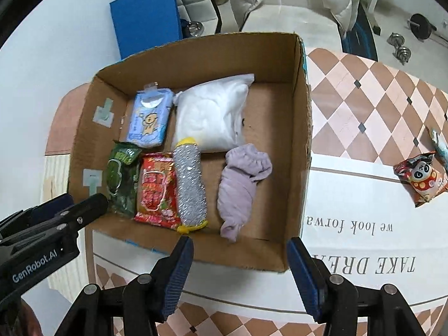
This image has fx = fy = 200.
Relative to the blue tissue pack, is steering to the right a move toward or away from it?
(A) toward
(B) away from
B
Suppose the arm on whichever side of the frame is closer handles the green packet near 122,177. Is that the left-side arm?
(A) yes
(B) no
A
Suppose the picture is reflected across a vertical line. Would the green packet near 122,177 then sit to the right or left of the silver-and-yellow sponge?
(A) left
(B) right
B
